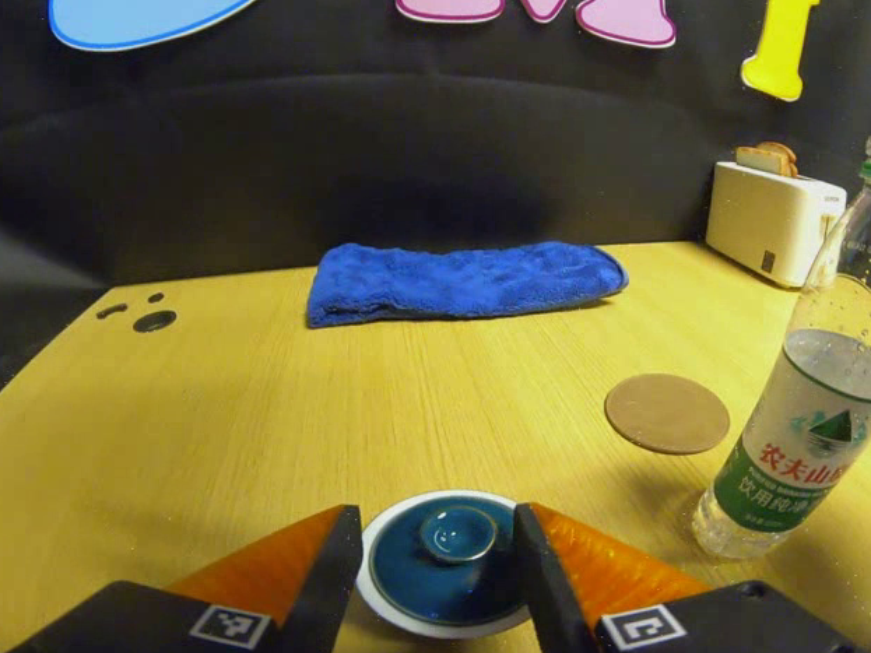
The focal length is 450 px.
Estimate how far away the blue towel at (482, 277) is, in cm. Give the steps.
Actual span ≈ 32.2 cm
Endpoints: (312, 287), (623, 269)
Apparent span = √((623 - 312)² + (287 - 269)²) = 312 px
Depth = focal length · actual span / apparent span = 450 · 32.2 / 312 = 46.4 cm
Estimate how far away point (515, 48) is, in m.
0.399
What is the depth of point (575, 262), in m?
0.456
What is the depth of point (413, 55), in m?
0.394
